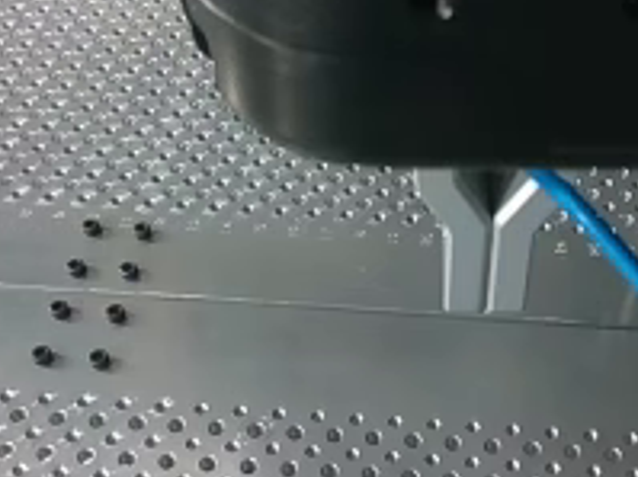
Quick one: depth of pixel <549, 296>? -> 0.541 meters
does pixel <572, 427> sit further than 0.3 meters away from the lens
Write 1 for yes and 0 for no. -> 1
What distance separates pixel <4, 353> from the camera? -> 0.537 meters
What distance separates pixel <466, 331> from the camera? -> 0.529 meters
